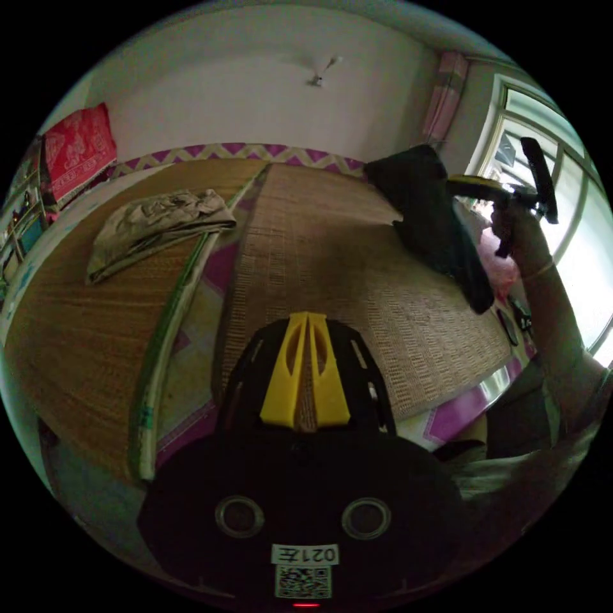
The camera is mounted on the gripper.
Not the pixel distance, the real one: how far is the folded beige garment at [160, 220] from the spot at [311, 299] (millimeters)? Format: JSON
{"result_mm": 452}

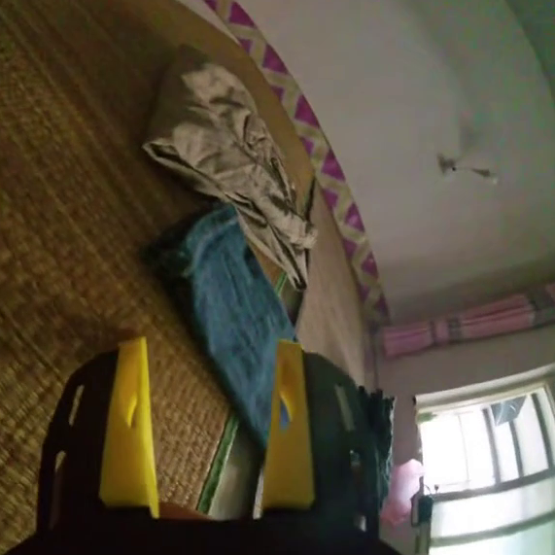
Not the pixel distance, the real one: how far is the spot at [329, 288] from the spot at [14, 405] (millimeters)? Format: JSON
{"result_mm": 954}

